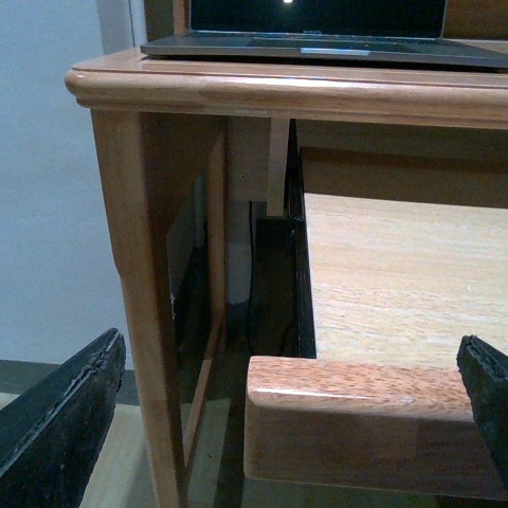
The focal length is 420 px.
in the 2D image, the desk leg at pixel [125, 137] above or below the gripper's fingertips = Above
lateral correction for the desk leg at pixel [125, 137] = Left: 10 cm
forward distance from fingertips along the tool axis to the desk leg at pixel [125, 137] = 24 cm
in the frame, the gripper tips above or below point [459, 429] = Above
